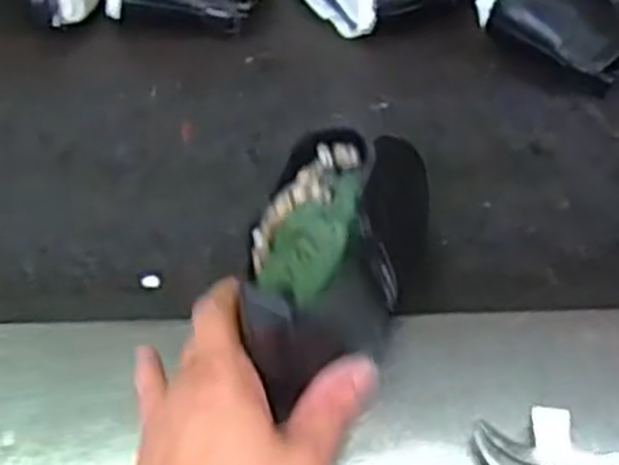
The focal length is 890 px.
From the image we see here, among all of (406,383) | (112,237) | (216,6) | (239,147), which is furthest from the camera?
(216,6)

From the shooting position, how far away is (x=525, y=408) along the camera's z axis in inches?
18.26

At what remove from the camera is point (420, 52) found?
0.798 meters

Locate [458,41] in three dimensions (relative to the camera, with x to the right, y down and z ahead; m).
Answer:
(0.136, -0.174, 0.805)

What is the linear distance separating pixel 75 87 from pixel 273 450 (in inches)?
17.97

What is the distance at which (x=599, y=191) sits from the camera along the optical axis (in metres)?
0.668

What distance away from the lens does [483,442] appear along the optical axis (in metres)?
0.450

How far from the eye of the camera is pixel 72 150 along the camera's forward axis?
0.686m

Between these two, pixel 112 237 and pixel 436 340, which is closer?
pixel 436 340

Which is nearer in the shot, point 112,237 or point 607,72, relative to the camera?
point 112,237

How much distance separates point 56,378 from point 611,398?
11.74 inches

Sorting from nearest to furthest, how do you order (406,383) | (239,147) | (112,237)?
(406,383), (112,237), (239,147)

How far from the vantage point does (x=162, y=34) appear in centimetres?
80.8

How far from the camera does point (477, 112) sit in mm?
732

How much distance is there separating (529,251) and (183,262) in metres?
0.238

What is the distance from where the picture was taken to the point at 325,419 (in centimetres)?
40.0

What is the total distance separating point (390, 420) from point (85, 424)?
0.521 ft

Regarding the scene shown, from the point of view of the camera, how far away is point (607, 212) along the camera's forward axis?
65.4 centimetres

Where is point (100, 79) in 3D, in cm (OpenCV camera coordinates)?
(-17.7, -13.0, 75.4)

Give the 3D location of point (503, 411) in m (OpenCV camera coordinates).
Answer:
(0.101, 0.093, 0.464)

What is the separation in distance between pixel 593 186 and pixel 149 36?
410mm

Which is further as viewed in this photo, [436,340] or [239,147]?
[239,147]

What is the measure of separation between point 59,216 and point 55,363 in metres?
0.174
